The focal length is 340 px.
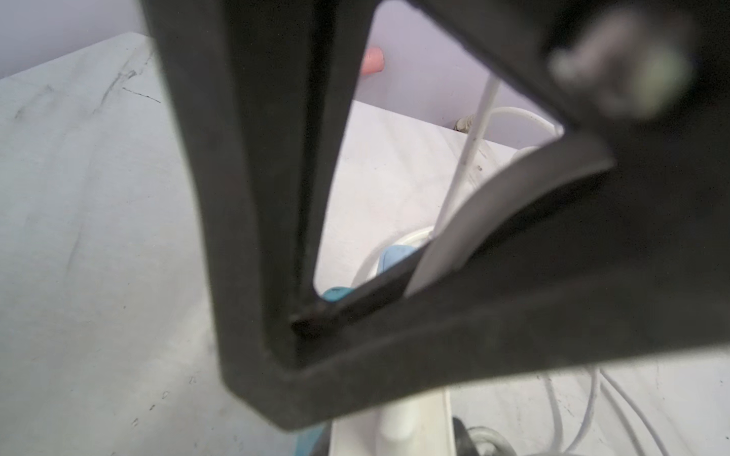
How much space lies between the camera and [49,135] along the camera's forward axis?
0.884 feet

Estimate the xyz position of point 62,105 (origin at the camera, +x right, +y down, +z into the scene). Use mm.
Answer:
(-232, -88, 294)

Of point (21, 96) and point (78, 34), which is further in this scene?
point (78, 34)

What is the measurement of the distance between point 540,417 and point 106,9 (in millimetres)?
528

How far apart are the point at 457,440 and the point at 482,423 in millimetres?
96

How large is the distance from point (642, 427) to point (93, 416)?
26.7 cm

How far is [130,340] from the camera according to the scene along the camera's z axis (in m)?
0.173

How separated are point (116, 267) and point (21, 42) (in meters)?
0.264

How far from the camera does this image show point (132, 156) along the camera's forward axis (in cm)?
26.6

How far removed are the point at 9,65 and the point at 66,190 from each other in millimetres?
177

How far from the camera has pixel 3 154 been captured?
0.249m

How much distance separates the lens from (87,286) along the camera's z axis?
19.0cm

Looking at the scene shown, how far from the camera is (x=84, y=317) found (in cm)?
17.9

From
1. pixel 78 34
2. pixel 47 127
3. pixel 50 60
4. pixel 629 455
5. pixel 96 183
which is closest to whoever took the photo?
pixel 629 455

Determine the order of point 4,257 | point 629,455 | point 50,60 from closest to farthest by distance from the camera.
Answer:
point 629,455, point 4,257, point 50,60

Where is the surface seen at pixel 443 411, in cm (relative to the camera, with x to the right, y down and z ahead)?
(1.9, 4.0, 7.6)

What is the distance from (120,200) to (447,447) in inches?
9.68

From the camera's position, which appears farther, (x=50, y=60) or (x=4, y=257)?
(x=50, y=60)

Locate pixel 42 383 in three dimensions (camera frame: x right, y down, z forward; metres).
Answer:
(-0.136, 0.063, 0.156)

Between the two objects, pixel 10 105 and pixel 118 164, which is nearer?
pixel 118 164

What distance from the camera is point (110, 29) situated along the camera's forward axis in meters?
0.407

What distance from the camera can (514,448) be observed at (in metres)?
0.155

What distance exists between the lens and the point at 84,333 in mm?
173
